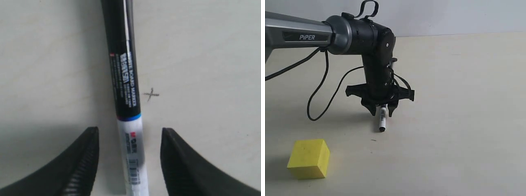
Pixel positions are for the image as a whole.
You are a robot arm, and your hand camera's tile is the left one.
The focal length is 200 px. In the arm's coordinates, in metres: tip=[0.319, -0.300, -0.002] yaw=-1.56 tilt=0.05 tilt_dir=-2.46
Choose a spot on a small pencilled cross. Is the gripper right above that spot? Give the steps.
Small pencilled cross: pixel (151, 95)
Spot straight below the gripper: (132, 142)
Offset right in the image ≈ 0.012 m
Offset up in the image ≈ 0.024 m
Image right, in the arm's axes = (cos(yaw), sin(yaw)) = (cos(-1.56), sin(-1.56)) = (0.011, -1.000)
Image up, in the arm's axes = (-sin(yaw), cos(yaw)) = (1.000, 0.011)
Move = offset right × image right + offset up × image up = 0.012 × (0.011, -1.000) + 0.024 × (1.000, 0.011) = (0.024, -0.012) m
Target = tip + move = (0.319, -0.300) + (0.024, -0.012) = (0.343, -0.312) m
Distance to move = √(0.024² + (-0.012)²) = 0.027 m
Lined up (within 0.02 m)? 0.027 ≥ 0.02, so no
